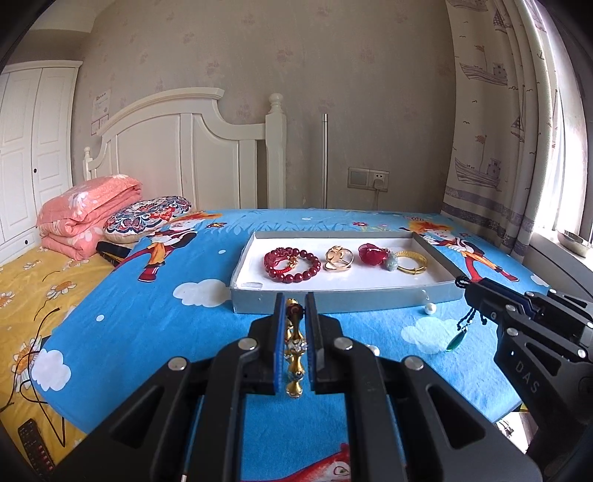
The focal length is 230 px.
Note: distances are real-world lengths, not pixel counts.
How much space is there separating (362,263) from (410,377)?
0.930 ft

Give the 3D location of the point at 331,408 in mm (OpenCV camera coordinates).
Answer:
(26, 119, 134)

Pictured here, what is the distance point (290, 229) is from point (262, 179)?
1.760 ft

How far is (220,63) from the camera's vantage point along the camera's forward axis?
2.597ft

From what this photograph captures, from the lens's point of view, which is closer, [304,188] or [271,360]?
[271,360]

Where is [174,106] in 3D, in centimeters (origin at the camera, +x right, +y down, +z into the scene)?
(-58.9, -66.9, 84.7)

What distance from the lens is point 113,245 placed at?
60.9 centimetres

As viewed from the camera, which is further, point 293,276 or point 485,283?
point 293,276

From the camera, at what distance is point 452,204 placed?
62.8 cm

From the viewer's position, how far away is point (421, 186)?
0.85 metres

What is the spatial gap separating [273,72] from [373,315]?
1.00 meters

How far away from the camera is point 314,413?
0.13 m

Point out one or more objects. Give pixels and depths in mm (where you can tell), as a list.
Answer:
- green oval pendant (454, 342): 155 mm
- translucent red ornament (373, 254): 319 mm
- red bead bracelet (293, 264)
- plain gold bangle (411, 261)

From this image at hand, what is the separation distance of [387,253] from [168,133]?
1.12 metres

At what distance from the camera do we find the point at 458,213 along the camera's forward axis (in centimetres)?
60.1

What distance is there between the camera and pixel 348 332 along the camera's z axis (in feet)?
0.68

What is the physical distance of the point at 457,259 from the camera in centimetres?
34.7

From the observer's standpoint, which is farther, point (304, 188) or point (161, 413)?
point (304, 188)
